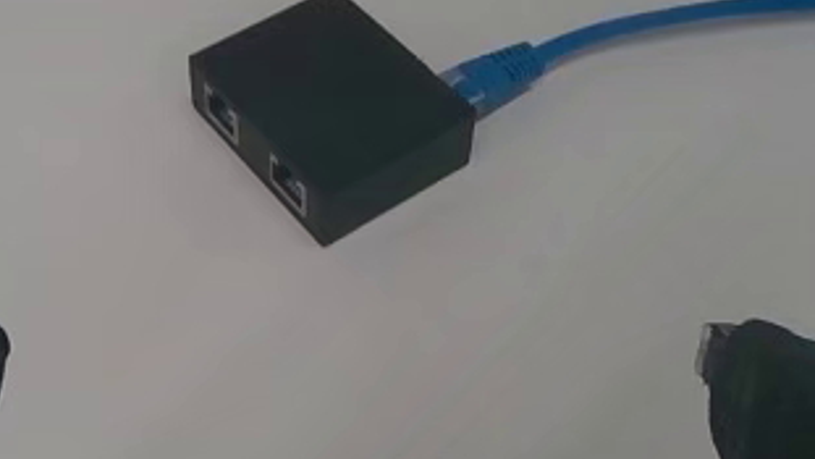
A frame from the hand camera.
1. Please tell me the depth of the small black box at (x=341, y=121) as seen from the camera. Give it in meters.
Approximately 0.238 m.
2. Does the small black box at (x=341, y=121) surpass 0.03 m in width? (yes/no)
yes
